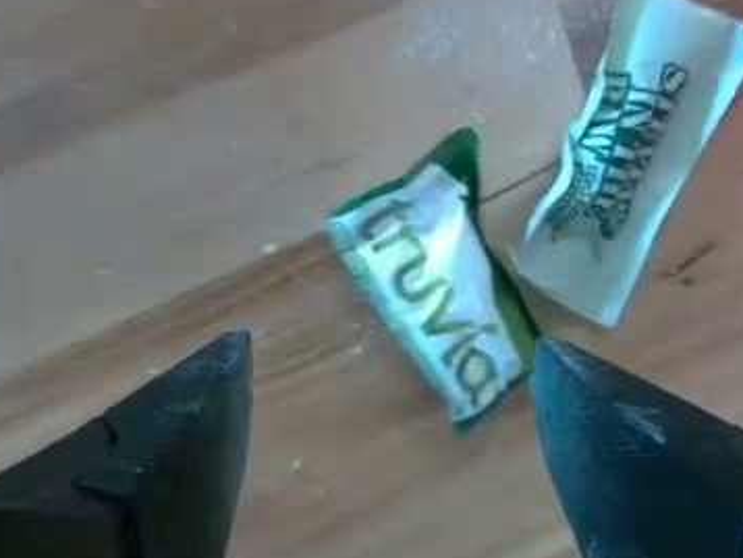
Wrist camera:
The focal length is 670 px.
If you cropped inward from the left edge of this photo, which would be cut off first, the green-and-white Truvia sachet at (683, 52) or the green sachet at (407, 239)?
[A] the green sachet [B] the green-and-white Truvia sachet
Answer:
[A]
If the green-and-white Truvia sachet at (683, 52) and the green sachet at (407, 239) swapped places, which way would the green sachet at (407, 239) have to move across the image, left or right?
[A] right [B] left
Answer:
[A]
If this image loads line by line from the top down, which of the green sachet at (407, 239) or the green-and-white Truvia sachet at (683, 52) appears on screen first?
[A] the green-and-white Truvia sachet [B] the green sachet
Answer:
[A]
